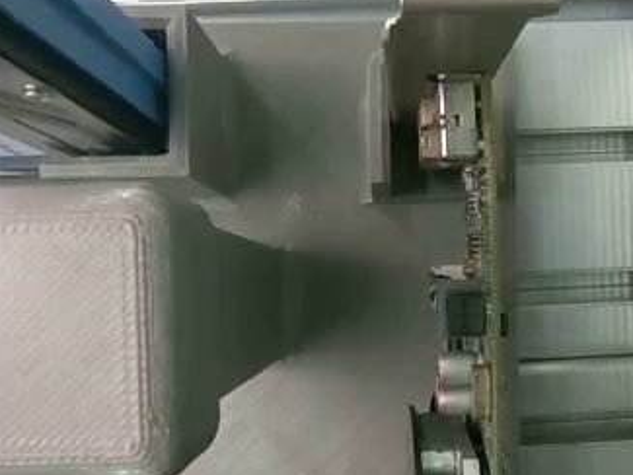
The camera's distance to the gpu near (482, 396) comes out to 14.1 cm.
Comparing how far the spot at (628, 217) and the spot at (121, 67) are from the camera, the farther is the spot at (628, 217).
The distance between the lens and the spot at (213, 244) is 8.6 cm.
The camera depth at the spot at (476, 82) is 13.6 cm.
